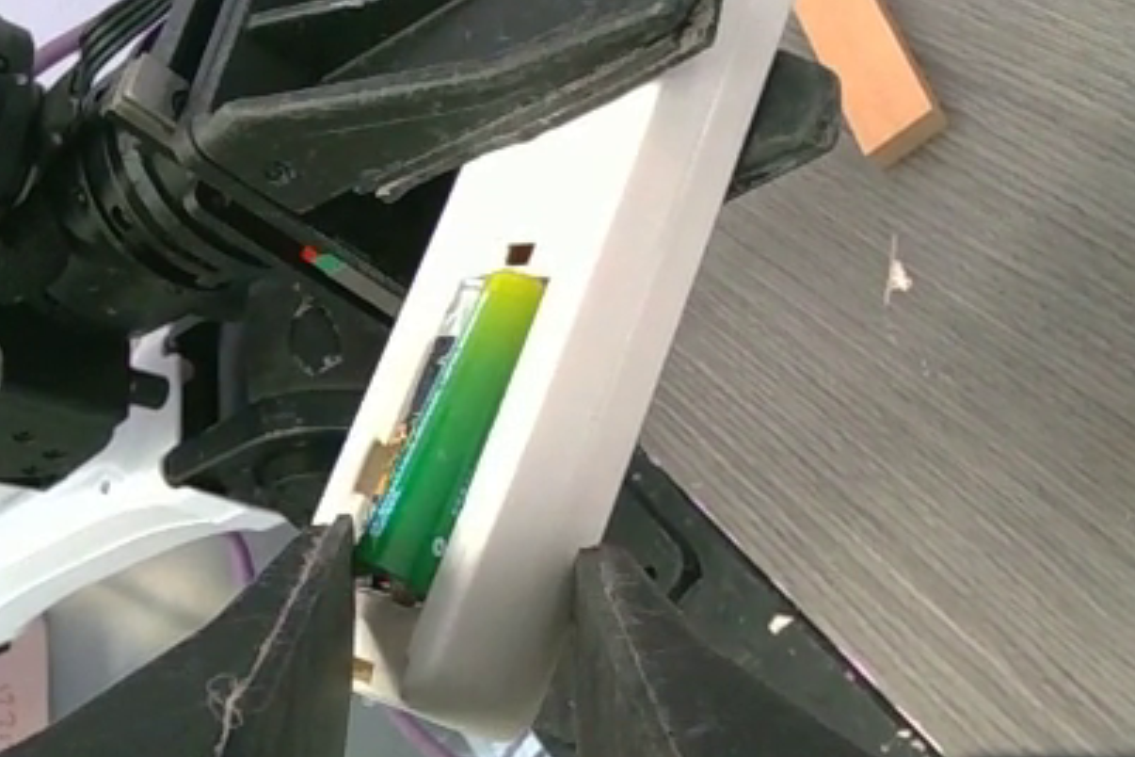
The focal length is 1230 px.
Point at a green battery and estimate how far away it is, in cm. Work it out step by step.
Location: (475, 354)
Opposite edges: (385, 585), (506, 272)
Apparent size = sqrt((506 - 385)^2 + (585 - 272)^2) = 336 px
Actual size ≈ 4.3 cm
Distance from the camera = focal length * actual size / apparent size = 1230 * 4.3 / 336 = 15.7 cm
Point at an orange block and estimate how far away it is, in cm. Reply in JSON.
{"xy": [842, 15], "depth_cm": 40.8}
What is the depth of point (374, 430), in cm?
16.4
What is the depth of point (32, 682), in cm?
69.2
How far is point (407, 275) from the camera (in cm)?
21.8
